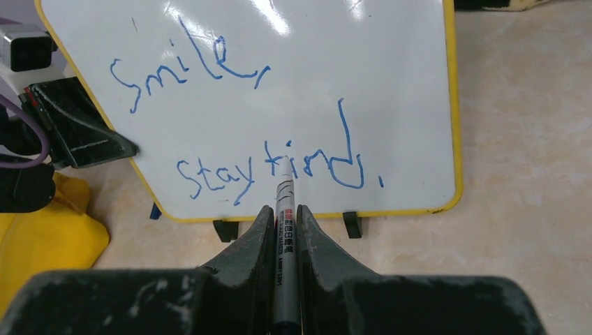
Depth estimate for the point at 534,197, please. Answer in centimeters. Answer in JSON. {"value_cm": 28}
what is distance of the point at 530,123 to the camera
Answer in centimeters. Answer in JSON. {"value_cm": 30}
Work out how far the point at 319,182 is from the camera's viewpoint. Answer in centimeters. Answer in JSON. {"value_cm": 30}
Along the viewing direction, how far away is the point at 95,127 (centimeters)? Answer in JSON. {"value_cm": 33}
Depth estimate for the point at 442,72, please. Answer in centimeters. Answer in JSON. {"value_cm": 21}
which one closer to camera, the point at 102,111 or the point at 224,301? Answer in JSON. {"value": "point at 224,301"}
